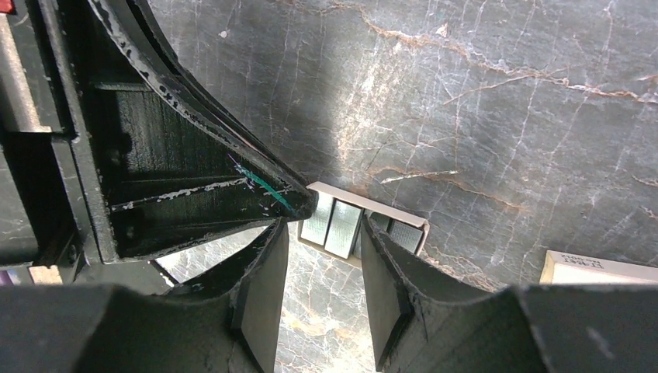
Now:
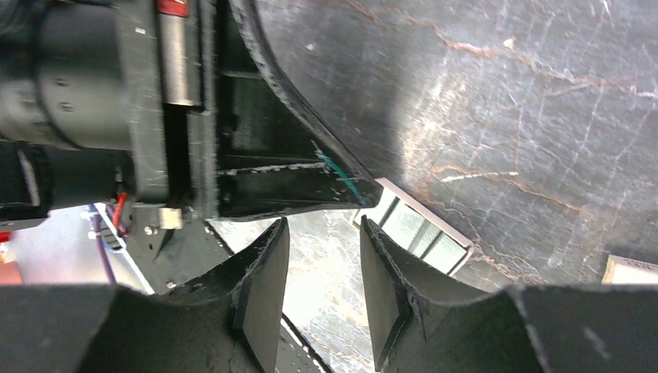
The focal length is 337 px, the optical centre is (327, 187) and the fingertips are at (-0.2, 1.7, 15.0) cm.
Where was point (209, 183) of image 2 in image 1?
[99, 223]
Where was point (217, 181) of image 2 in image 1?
[109, 219]
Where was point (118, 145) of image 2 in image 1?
out of view
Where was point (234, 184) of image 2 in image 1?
[139, 213]
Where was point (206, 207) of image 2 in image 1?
[101, 251]
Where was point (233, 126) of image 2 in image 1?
[122, 148]
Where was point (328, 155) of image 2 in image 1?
[250, 168]
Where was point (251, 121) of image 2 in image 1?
[148, 139]
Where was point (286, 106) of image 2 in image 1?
[188, 120]
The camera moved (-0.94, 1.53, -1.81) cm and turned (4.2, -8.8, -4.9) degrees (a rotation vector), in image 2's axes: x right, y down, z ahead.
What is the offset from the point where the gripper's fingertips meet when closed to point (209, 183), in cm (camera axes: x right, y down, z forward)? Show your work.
Match in image 1: (99, 223)
Lens distortion: small
Corrected for the turn = (99, 223) rotated by (-4.2, 8.8, 4.9) degrees = (163, 228)
Parallax in x = 163 - 209 = -46 px
Pixels from centre = 163 - 327 = -164 px
Depth = (focal length · move right - pixels from centre · move ahead) / parallax = (337 · (-0.94) - (-164) · (-1.81)) / (-46) = (-316.78 - 296.84) / (-46) = -613.62 / (-46) = 13.3 cm
Right of the camera = (x - centre x) · depth / focal length = (209 - 327) · 13.3 / 337 = -4.7 cm
Down from the camera = (y - centre y) · depth / focal length = (183 - 187) · 13.3 / 337 = -0.2 cm
From the fingertips = (right, down, depth) - fingertips = (-4.7, -0.2, 13.3) - (-0.2, 1.7, 15.0) = (-4.5, -1.9, -1.7) cm
Between the fingers? no
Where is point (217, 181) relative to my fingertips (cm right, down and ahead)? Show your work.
Match in image 1: (109, 219)
Lens distortion: small
Corrected for the turn = (109, 219) rotated by (-4.2, 8.8, 4.9) degrees = (172, 225)
Parallax in x = 172 - 217 = -45 px
Pixels from centre = 172 - 327 = -155 px
Depth = (focal length · move right - pixels from centre · move ahead) / parallax = (337 · (-0.94) - (-155) · (-1.81)) / (-45) = (-316.78 - 280.55) / (-45) = -597.33 / (-45) = 13.3 cm
Right of the camera = (x - centre x) · depth / focal length = (217 - 327) · 13.3 / 337 = -4.3 cm
Down from the camera = (y - centre y) · depth / focal length = (181 - 187) · 13.3 / 337 = -0.2 cm
From the fingertips = (right, down, depth) - fingertips = (-4.3, -0.2, 13.3) - (-0.2, 1.7, 15.0) = (-4.1, -1.9, -1.7) cm
Between the fingers? no
